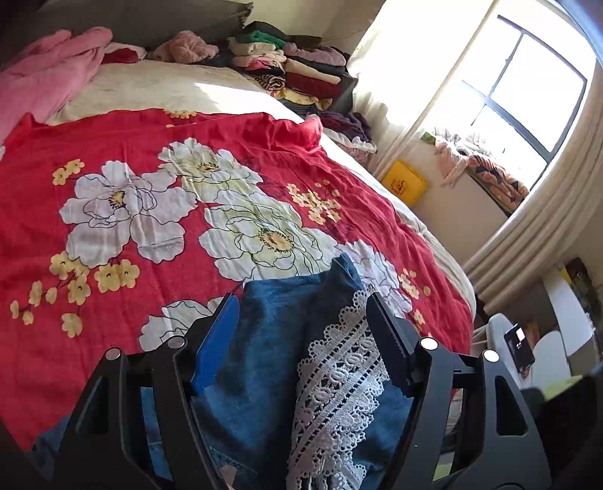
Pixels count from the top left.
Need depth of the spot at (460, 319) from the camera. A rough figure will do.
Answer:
About 32 cm from the camera.
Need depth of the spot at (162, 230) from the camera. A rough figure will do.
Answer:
About 20 cm from the camera.
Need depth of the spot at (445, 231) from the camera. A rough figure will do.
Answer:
About 144 cm from the camera.
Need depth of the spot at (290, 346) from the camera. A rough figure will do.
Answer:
About 17 cm from the camera.
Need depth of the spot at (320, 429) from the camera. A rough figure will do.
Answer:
About 11 cm from the camera.
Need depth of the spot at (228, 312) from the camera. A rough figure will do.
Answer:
About 10 cm from the camera.
